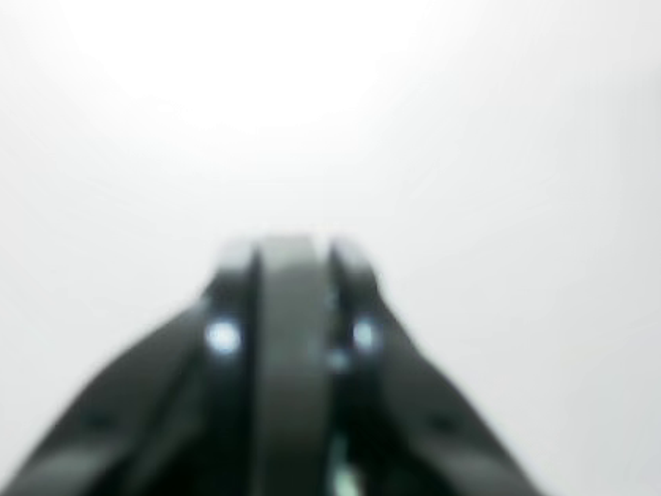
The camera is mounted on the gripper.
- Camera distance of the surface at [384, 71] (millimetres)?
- 217 millimetres.
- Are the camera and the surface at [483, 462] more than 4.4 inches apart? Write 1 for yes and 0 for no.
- 0
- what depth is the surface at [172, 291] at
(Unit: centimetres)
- 20.7 centimetres.
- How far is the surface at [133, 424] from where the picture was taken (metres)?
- 0.085 metres.
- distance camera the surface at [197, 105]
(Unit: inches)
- 8.4 inches.
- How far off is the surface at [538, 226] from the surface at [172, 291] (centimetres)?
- 9.0 centimetres.
